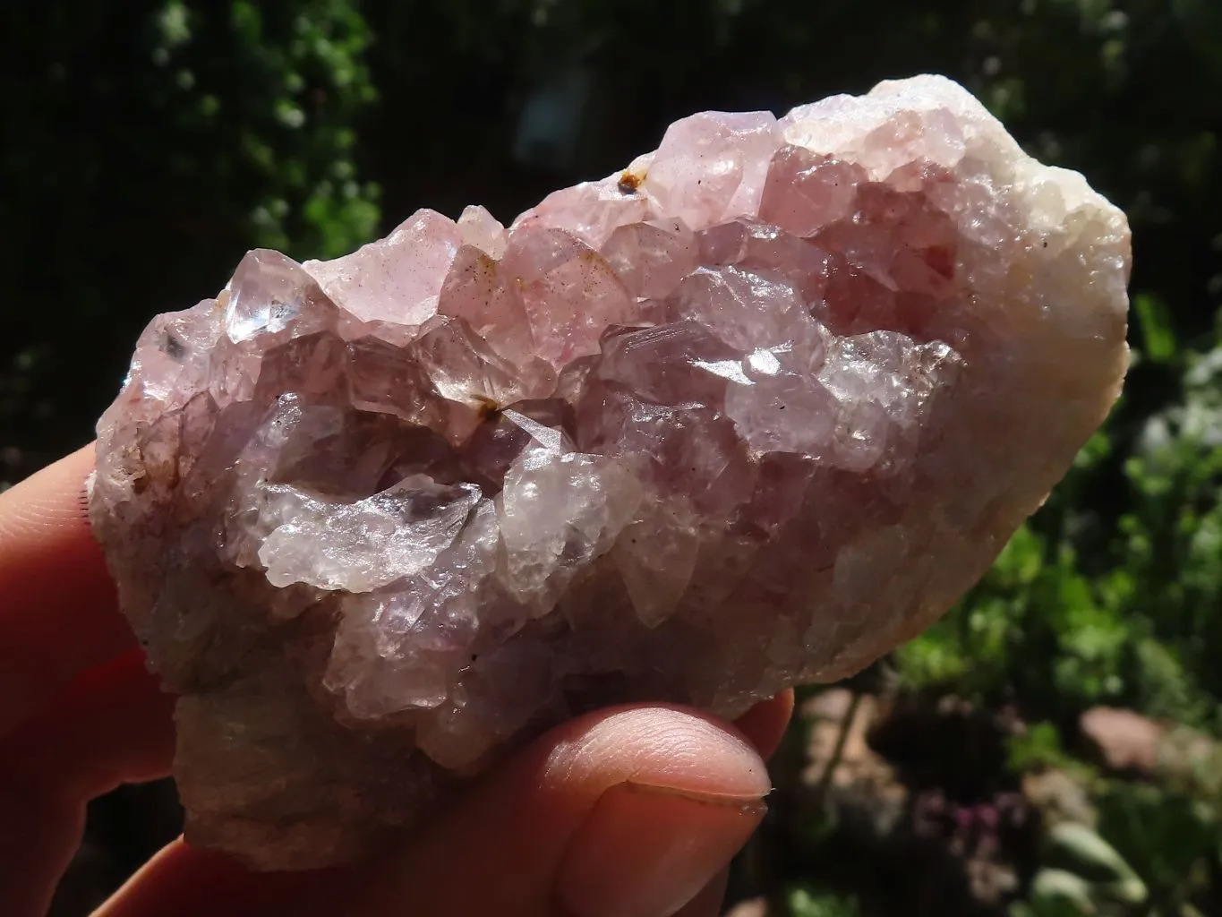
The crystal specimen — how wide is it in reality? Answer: Around 0.045 m
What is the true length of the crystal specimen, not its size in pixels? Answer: Around 0.088 m
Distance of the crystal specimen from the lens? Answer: Around 0.126 m
